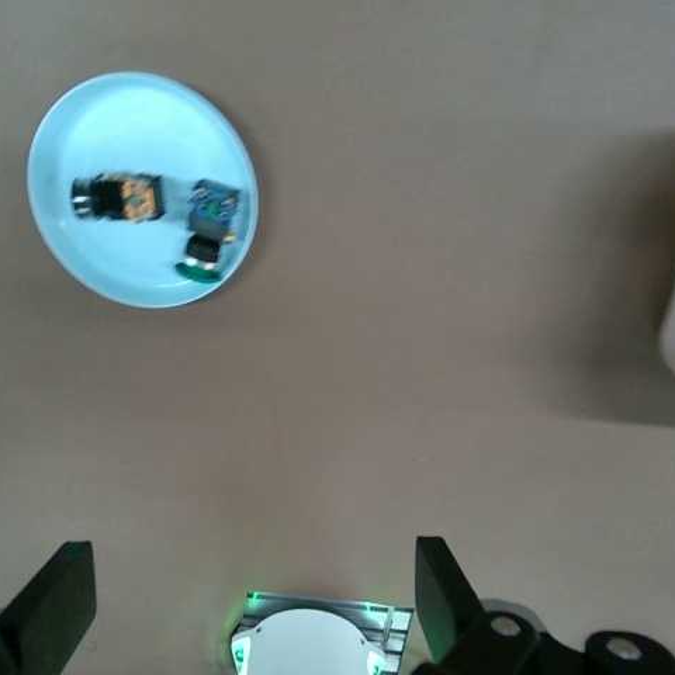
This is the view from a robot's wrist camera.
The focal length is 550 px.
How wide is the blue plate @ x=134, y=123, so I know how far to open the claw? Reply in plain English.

The blue plate @ x=134, y=123 is approximately 18.6cm in width.

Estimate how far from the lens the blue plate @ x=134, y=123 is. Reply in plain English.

The camera is separated from the blue plate @ x=134, y=123 by 42.7cm.

